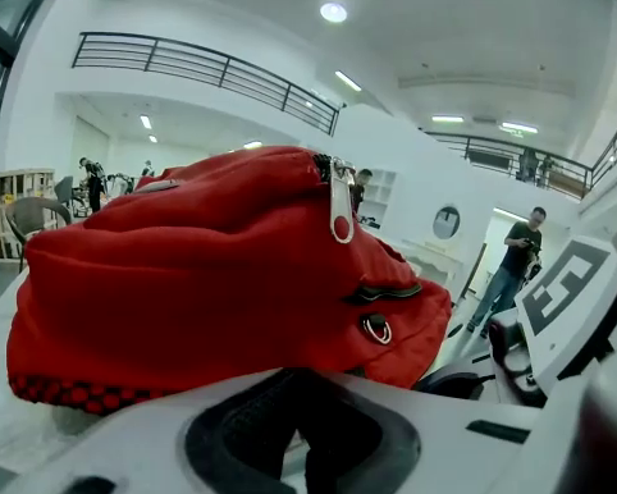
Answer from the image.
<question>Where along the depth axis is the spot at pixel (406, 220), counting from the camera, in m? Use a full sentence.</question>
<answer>The estimated depth of the spot at pixel (406, 220) from the camera is 3.47 m.</answer>
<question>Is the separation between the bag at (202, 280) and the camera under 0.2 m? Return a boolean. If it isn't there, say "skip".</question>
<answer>true</answer>
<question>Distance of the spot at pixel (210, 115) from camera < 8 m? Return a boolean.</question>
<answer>true</answer>
